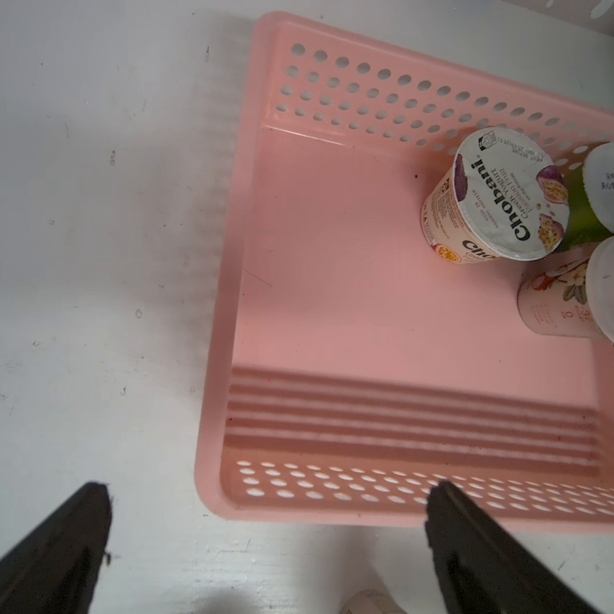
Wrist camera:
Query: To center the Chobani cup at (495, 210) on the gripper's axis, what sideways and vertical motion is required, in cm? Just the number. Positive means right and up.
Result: [15.4, 3.3]
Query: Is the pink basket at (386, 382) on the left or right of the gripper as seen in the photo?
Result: right
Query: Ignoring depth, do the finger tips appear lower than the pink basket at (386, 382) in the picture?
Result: Yes.
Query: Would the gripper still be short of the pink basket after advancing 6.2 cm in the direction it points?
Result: Yes.
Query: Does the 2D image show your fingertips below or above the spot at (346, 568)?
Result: Above.
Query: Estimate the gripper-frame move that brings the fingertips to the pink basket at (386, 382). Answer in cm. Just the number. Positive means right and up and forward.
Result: [8.6, -7.9, 14.1]
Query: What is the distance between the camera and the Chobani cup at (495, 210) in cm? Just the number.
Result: 23.5
